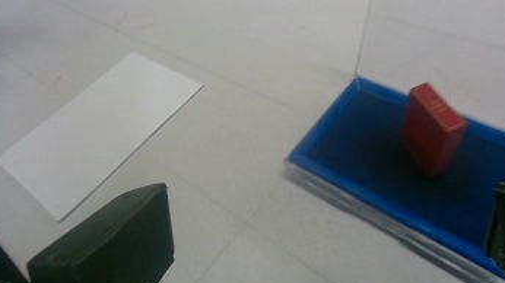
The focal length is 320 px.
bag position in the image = no bag in this image
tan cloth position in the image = no tan cloth visible
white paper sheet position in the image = [99, 132]
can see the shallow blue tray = yes
